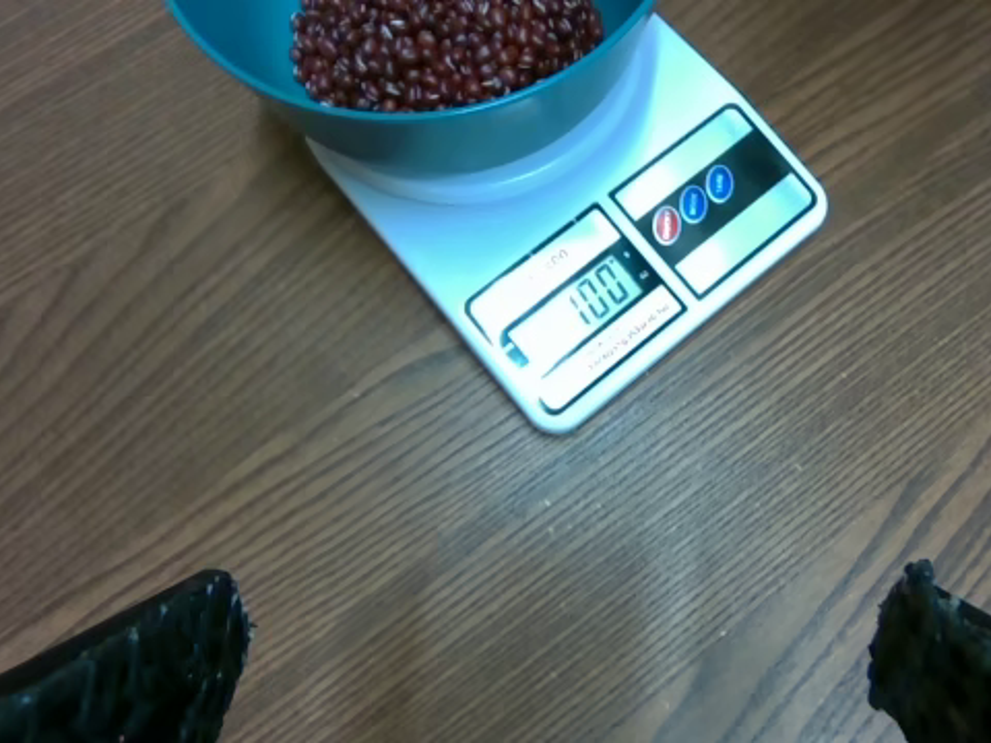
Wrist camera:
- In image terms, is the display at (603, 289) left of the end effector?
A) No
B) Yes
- A)
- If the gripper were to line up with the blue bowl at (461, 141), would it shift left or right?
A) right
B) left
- B)
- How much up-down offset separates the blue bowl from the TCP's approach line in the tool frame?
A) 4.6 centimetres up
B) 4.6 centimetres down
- A)
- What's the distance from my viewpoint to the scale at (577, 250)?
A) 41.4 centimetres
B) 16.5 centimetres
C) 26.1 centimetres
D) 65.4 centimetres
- C)
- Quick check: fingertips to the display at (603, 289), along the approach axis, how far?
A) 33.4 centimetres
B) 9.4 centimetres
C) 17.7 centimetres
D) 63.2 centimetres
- C)
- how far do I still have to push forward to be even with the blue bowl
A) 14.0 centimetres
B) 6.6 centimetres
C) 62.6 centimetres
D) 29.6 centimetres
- A)
